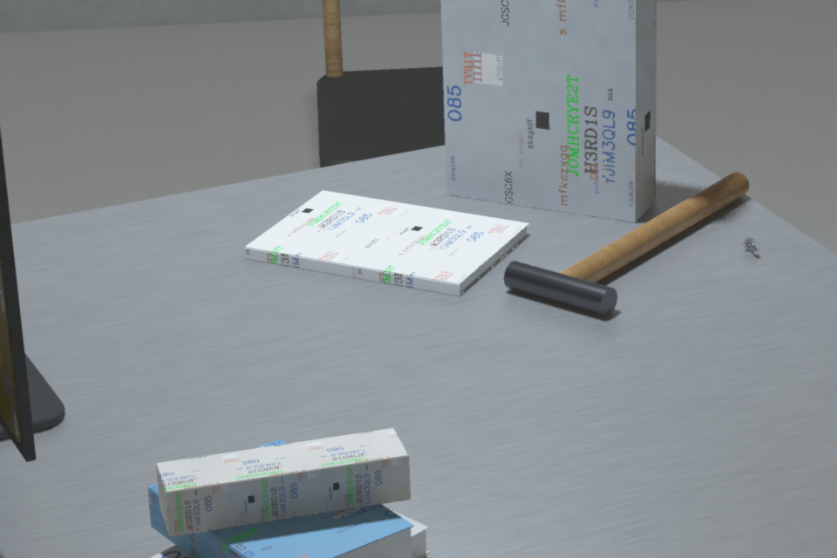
- What's the camera's distance to the book at (389,242), in feet? Just the number.
= 7.9
- What's the camera depth reading for the hammer at (621,252), in feet? Just the number.
= 7.7
- Depth of the box at (282,481) from the viewer, in feet? Just the number.
= 5.9
- How far does the surface at (568,467) lie from the point of view of this shot, in feet? Just the number.
= 6.5
- Under 33 ft from the camera, the surface at (14,190)?
= yes
